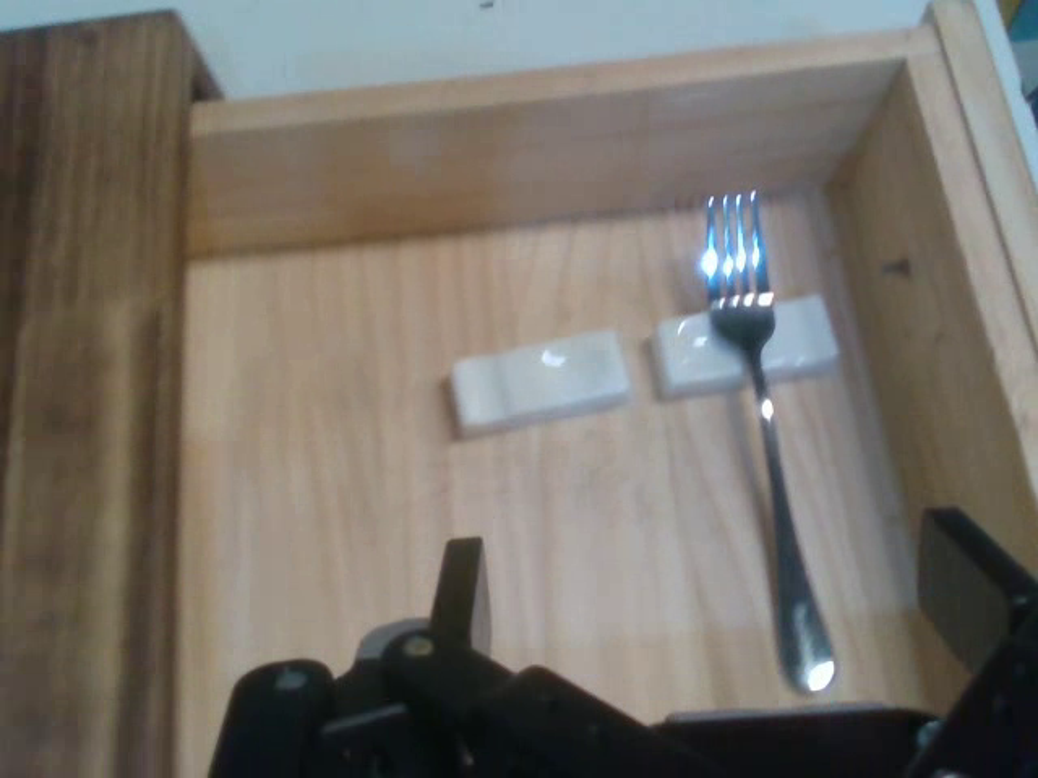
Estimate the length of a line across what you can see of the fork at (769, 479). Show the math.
Actual size ~ 21.6 cm
Edge pixels: (723, 197), (805, 693)
Size in pixels = sqrt((805 - 723)**2 + (693 - 197)**2) = 503 px
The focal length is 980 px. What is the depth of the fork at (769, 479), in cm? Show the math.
Distance from the camera = focal length * actual size / size in pixels = 980 * 21.6 / 503 = 42.1 cm
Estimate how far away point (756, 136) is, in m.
0.42
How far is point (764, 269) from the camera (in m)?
0.42
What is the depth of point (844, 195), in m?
0.45
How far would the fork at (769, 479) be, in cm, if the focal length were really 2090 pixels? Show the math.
Distance from the camera = focal length * actual size / size in pixels = 2090 * 21.6 / 503 = 89.7 cm
